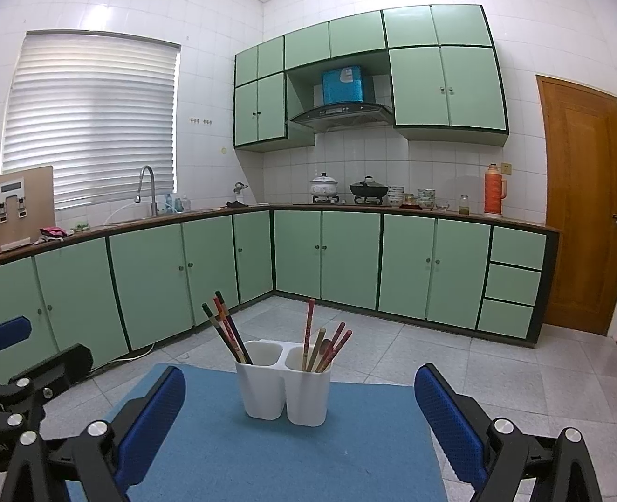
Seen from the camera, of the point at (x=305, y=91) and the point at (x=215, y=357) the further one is the point at (x=305, y=91).
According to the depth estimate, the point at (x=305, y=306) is 2.2 m from the camera.
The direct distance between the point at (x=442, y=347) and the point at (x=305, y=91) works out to 2.4 m.
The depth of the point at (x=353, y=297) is 2.1 m.
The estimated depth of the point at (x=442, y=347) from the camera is 1.5 m.
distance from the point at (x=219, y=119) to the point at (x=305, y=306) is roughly 1.9 m
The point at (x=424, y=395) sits 0.1 m from the camera.
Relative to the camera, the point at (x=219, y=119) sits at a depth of 2.4 m.
